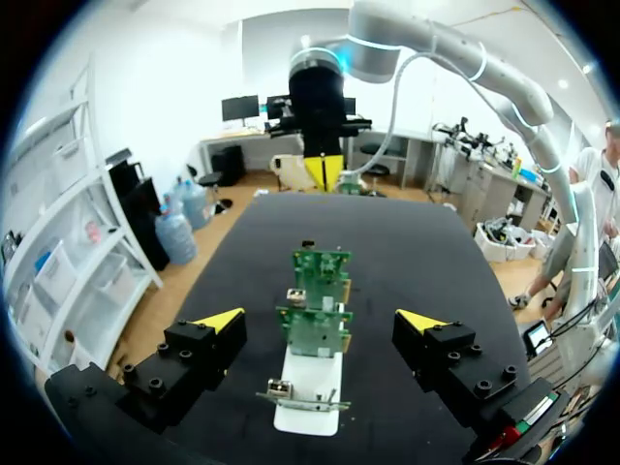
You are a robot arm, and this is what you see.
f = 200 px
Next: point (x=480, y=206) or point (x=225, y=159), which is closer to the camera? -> point (x=480, y=206)
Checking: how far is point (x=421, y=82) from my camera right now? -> 1.83m
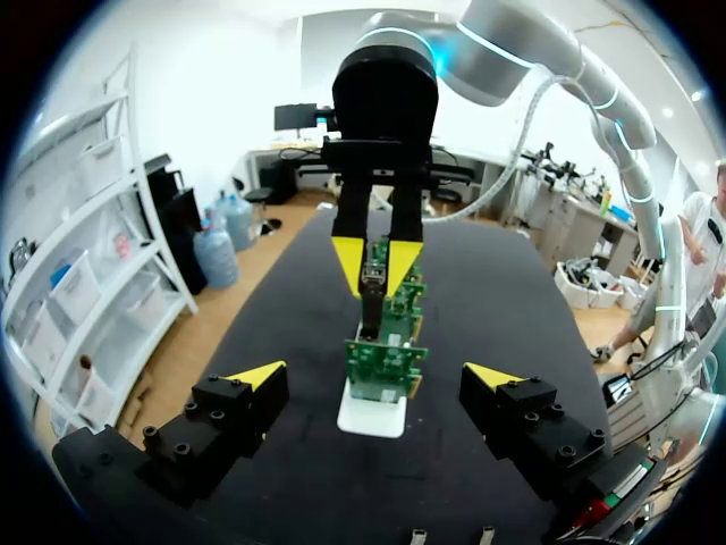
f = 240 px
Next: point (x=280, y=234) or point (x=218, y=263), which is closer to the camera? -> point (x=218, y=263)
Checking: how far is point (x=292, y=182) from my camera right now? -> 2.82m
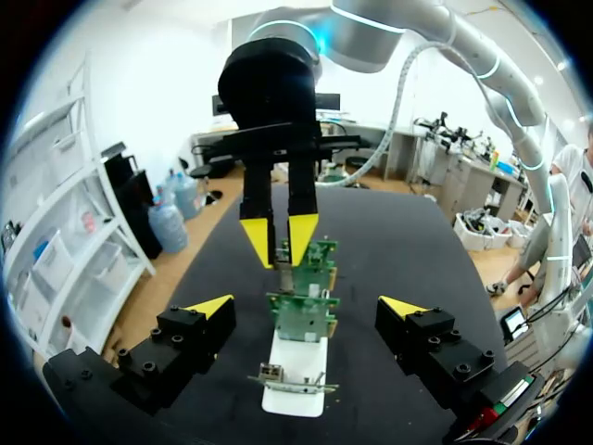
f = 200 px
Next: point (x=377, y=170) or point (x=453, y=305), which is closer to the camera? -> point (x=453, y=305)
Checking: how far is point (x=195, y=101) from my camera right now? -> 2.01m
